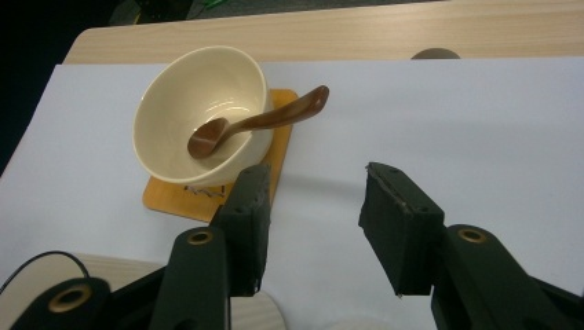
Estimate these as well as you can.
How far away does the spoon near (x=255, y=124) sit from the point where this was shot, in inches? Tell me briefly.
From the viewpoint of this photo, the spoon near (x=255, y=124) is 7.8 inches away.
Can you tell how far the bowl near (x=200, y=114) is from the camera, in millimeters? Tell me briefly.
The range from the camera to the bowl near (x=200, y=114) is 288 millimeters.
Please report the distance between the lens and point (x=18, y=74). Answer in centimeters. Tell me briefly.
The camera sees point (x=18, y=74) at a depth of 107.2 centimeters.
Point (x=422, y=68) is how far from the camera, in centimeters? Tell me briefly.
Along the camera's viewing axis, point (x=422, y=68) is 26.3 centimeters out.
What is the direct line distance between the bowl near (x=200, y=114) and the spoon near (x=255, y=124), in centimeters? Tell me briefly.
As the crow flies, the bowl near (x=200, y=114) to the spoon near (x=255, y=124) is 11.3 centimeters.
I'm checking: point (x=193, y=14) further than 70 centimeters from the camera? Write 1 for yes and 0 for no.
1
